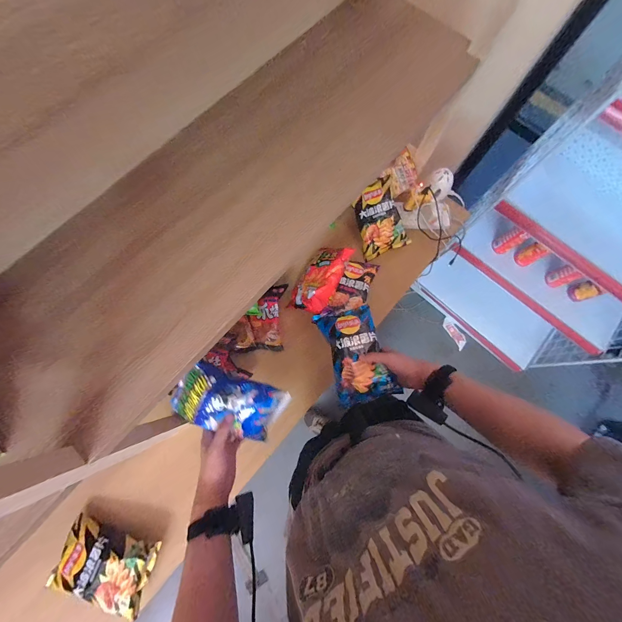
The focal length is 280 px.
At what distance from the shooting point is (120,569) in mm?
570

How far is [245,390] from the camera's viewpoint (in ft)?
1.698

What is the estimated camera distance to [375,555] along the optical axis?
26.2 centimetres

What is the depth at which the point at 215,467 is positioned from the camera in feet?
1.558

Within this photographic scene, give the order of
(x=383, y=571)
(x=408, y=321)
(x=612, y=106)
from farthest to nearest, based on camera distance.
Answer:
(x=408, y=321), (x=612, y=106), (x=383, y=571)

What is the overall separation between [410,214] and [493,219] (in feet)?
1.558

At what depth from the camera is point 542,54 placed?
32.05 inches

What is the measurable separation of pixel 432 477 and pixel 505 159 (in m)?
1.252

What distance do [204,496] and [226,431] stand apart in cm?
9.9

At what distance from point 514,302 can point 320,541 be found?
4.232 ft

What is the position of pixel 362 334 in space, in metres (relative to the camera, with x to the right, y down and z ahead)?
(0.109, 0.051, 0.593)

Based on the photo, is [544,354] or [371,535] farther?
[544,354]

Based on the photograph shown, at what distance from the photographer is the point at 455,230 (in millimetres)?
825

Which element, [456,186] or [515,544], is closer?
[515,544]

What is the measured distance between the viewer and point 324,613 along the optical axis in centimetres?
23.6

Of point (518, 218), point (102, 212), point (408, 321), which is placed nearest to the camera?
point (102, 212)

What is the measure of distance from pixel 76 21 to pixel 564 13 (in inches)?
47.24

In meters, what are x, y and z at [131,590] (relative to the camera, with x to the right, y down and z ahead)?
(-0.366, 0.571, 0.564)

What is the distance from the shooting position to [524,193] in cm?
105.1

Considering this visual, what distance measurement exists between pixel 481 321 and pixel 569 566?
4.288 feet

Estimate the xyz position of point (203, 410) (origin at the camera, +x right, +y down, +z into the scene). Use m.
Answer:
(-0.194, 0.181, 0.502)

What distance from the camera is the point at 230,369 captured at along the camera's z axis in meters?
0.670

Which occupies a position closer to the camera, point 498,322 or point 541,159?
point 541,159
